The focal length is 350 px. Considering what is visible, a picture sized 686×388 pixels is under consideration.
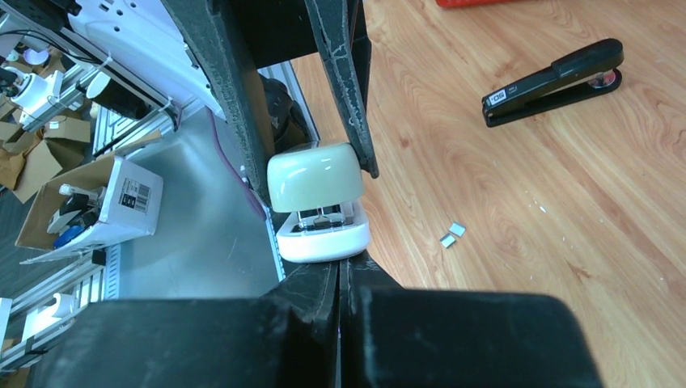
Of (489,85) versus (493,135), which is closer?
(493,135)

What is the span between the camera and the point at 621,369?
1.007 feet

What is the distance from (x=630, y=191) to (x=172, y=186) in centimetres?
72.6

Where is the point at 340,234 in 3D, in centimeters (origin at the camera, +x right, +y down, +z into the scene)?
(0.0, 1.2, 9.7)

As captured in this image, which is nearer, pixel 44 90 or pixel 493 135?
pixel 493 135

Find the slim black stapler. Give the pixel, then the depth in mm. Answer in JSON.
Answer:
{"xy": [554, 81], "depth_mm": 390}

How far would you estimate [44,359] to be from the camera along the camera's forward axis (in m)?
0.641

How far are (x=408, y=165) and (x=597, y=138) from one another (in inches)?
8.62

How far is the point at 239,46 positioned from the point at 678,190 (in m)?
0.433

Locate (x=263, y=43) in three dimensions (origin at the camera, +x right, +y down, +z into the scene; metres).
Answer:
(-0.033, -0.065, 0.151)

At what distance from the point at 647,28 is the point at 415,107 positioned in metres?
0.286

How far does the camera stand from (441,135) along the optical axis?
48.0 centimetres

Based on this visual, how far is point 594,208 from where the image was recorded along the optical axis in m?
0.365

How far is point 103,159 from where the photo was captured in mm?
651

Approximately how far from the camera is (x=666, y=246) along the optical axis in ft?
1.073

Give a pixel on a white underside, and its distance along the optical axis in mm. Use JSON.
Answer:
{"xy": [323, 241], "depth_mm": 97}

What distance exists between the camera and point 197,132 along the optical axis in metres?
0.736

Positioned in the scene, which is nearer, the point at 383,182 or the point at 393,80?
the point at 383,182

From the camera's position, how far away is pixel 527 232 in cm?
38.4
